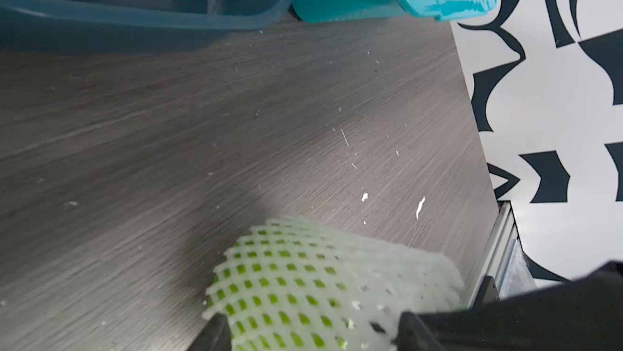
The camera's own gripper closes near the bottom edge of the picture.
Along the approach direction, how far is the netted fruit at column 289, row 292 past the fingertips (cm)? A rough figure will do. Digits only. 3
